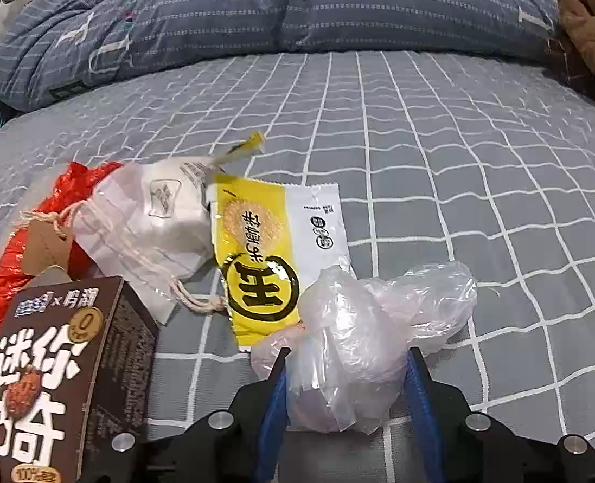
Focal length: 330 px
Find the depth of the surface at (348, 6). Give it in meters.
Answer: 0.523 m.
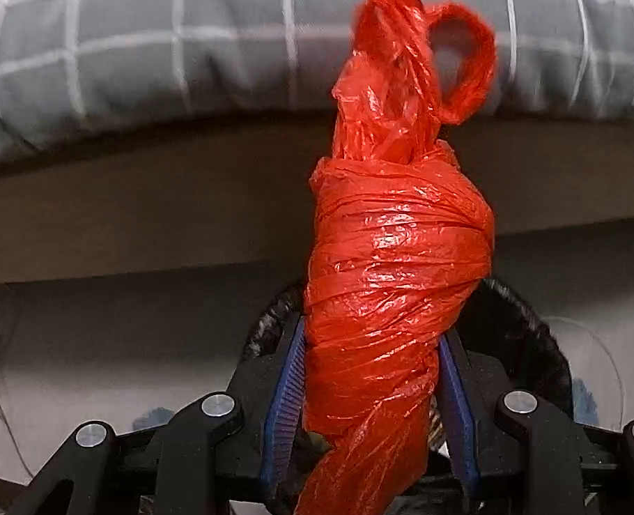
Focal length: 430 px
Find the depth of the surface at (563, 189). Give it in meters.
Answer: 0.313 m.
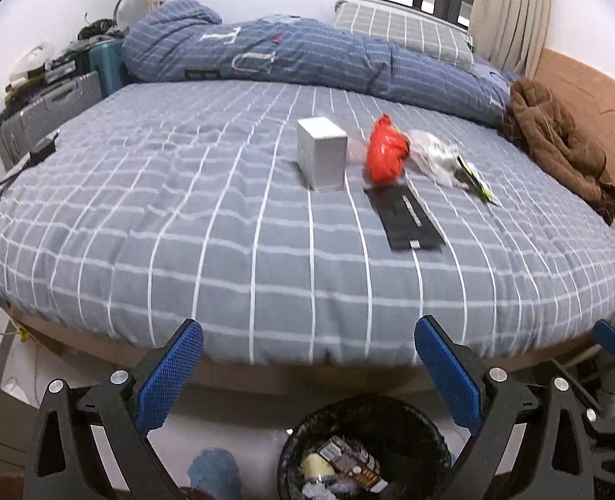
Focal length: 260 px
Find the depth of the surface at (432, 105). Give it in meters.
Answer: 0.782 m.
